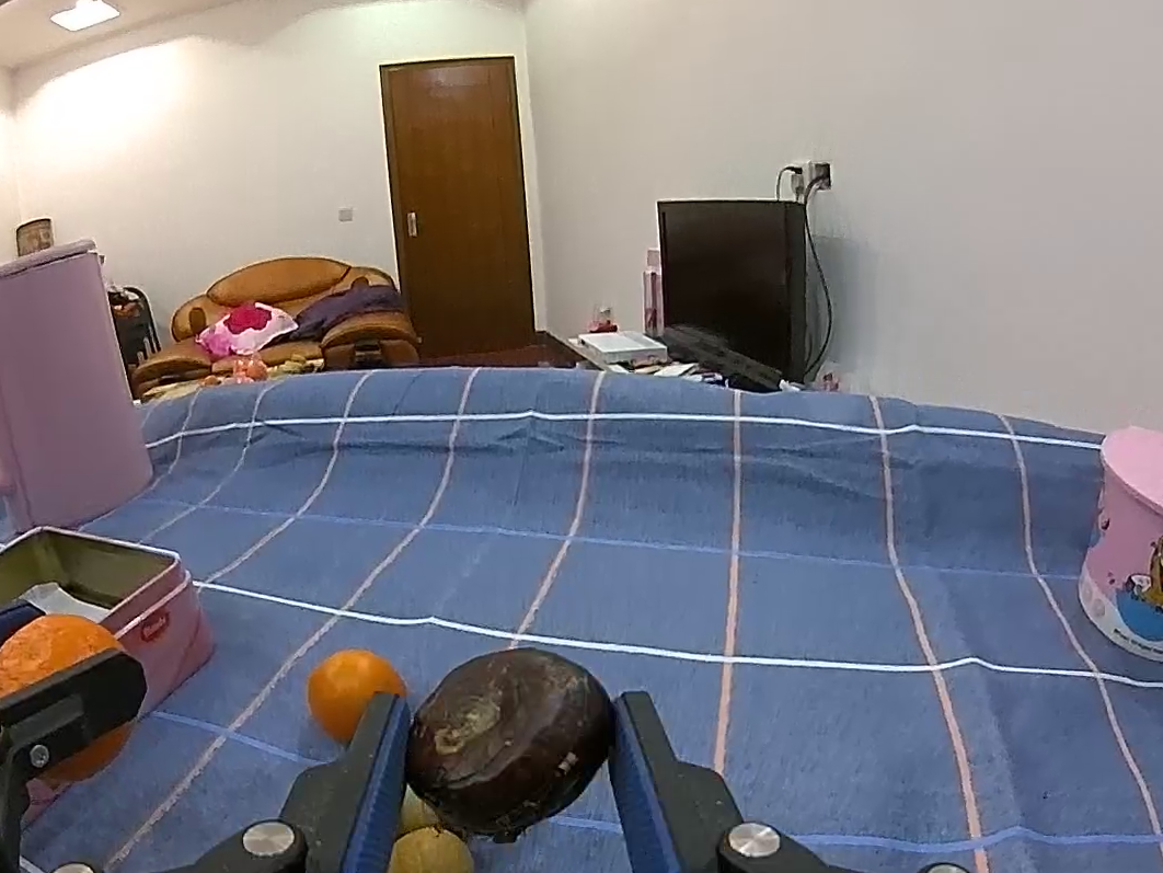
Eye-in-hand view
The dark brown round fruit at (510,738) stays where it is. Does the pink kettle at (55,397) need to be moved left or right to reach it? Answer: Right.
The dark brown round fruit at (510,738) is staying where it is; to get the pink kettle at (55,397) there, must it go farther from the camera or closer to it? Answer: Closer.
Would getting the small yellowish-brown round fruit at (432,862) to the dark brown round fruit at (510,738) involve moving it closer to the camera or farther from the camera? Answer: Closer.
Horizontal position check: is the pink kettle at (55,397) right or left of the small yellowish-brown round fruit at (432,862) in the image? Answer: Left.
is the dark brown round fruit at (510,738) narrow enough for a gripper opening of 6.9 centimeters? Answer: Yep.
